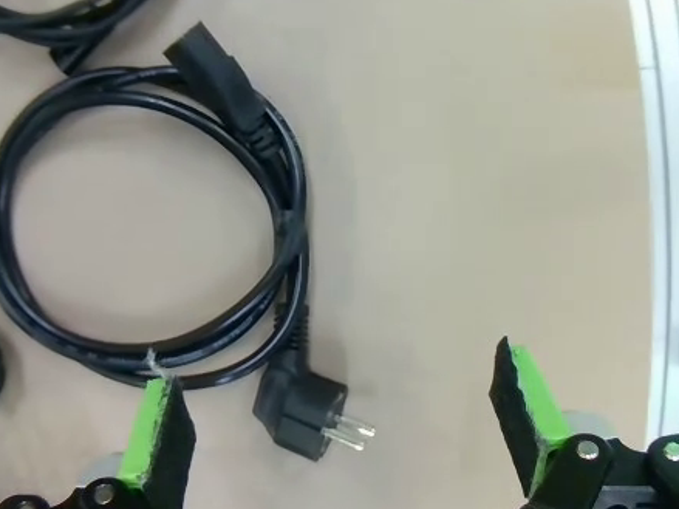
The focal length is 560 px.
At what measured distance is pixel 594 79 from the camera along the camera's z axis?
0.24 meters

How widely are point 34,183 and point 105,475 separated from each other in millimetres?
189

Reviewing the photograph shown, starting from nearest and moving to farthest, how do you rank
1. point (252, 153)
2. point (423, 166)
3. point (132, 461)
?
point (132, 461), point (252, 153), point (423, 166)

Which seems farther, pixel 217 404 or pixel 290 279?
pixel 217 404

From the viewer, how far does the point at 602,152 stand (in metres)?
0.24

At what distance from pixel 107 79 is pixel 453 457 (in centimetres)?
24.5

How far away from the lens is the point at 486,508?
27.5cm

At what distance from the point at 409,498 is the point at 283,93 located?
209 mm

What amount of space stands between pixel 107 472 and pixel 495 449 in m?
0.22

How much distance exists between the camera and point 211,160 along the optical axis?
241mm

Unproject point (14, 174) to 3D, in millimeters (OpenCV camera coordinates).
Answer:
(-155, -37, 235)

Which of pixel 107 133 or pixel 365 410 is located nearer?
pixel 107 133

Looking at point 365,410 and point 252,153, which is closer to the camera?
point 252,153

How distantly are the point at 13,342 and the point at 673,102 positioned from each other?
0.48 metres

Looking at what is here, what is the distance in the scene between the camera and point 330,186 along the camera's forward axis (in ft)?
0.80

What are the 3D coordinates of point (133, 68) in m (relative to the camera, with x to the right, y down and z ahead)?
(-0.092, -0.082, 0.229)

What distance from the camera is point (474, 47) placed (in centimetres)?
23.5

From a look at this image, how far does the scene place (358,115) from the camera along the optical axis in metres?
0.24

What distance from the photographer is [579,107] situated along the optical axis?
0.24 m

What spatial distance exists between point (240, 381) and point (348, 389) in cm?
5.1

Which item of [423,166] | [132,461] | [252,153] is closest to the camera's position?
[132,461]

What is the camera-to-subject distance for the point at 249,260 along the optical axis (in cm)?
24.8

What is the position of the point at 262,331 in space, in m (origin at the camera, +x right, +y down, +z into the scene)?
(-0.035, 0.035, 0.252)
